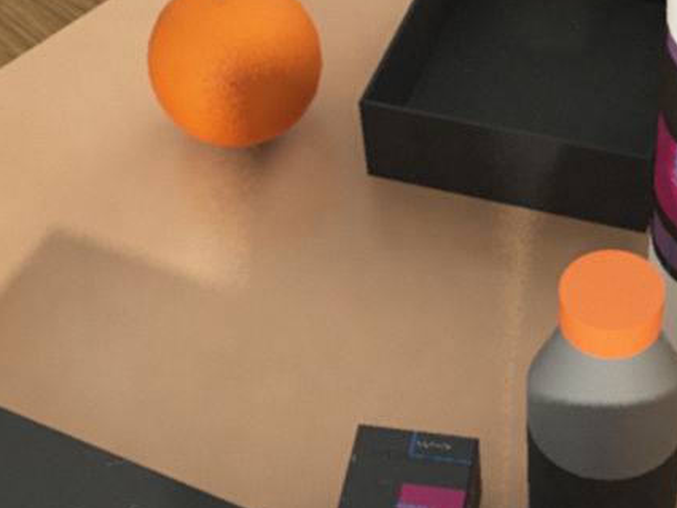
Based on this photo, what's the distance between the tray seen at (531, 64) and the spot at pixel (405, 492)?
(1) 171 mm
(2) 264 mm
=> 2
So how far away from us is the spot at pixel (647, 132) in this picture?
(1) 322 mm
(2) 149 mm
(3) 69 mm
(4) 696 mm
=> 4
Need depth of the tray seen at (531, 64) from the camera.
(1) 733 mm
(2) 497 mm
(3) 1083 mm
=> 1
